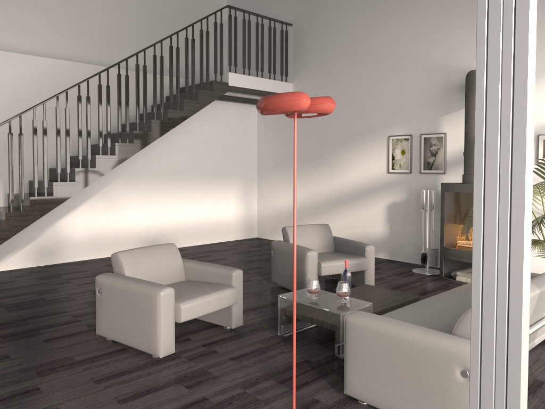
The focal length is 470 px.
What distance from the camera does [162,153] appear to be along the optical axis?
8115 mm

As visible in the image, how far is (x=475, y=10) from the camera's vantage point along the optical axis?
6293 millimetres

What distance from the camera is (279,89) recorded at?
8.59 metres

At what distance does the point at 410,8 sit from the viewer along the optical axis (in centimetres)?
700

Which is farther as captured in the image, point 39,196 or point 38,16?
point 38,16

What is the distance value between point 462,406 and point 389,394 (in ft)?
1.39

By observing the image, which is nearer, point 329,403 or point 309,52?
point 329,403

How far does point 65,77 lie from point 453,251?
5944mm

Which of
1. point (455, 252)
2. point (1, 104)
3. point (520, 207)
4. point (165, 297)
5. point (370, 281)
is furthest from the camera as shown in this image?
point (1, 104)

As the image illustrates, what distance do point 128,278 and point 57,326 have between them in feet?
3.46

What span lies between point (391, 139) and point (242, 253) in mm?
3041

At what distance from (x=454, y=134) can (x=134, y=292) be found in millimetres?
4887

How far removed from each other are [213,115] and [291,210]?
231 cm

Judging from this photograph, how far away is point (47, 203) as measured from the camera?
233 inches

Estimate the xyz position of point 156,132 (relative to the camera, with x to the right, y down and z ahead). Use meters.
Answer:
(-1.71, -0.79, 6.92)

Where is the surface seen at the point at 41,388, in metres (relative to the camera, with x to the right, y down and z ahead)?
(-1.49, 1.31, 3.05)

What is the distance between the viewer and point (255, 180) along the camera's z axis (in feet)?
31.4

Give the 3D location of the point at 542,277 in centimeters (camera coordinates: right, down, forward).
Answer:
(177, 60, 309)

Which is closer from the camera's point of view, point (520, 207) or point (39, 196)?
point (520, 207)

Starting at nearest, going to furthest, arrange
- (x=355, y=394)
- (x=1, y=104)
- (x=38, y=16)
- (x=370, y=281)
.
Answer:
(x=355, y=394)
(x=370, y=281)
(x=1, y=104)
(x=38, y=16)

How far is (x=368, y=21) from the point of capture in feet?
24.8

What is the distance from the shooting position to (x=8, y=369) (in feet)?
10.9

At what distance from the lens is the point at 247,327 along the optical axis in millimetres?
4211
